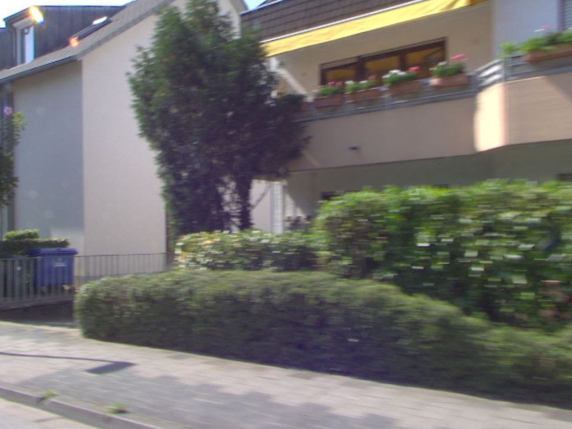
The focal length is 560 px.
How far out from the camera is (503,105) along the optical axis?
344 inches

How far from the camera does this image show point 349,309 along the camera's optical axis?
19.5 feet

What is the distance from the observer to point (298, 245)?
25.8ft

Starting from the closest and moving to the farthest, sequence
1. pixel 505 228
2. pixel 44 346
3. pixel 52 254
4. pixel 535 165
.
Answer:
1. pixel 505 228
2. pixel 44 346
3. pixel 535 165
4. pixel 52 254

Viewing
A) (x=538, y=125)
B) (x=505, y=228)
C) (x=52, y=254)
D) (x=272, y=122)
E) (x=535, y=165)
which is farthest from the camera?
(x=52, y=254)

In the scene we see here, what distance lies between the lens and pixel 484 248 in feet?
20.0

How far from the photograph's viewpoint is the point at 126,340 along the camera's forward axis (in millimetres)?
7859

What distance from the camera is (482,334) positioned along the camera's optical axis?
208 inches

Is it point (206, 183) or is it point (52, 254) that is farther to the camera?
point (52, 254)

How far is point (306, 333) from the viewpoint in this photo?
6.23m

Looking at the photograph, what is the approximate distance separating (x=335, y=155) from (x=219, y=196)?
2336 millimetres

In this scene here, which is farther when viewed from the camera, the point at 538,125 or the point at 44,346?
the point at 538,125

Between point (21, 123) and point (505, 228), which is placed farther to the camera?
point (21, 123)

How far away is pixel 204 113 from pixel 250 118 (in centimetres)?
83

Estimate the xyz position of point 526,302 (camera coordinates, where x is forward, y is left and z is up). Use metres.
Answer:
(5.88, -2.41, -0.86)

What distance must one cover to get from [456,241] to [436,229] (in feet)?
0.84

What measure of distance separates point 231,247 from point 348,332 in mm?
2795

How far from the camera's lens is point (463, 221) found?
6.27m

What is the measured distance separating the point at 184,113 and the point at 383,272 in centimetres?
483

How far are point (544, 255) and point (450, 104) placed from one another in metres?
4.50

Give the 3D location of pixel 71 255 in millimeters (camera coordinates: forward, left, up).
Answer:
(15232, 5974, -1071)

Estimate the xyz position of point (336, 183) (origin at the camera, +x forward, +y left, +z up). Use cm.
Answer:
(1280, -110, 66)

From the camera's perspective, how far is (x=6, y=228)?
59.9ft
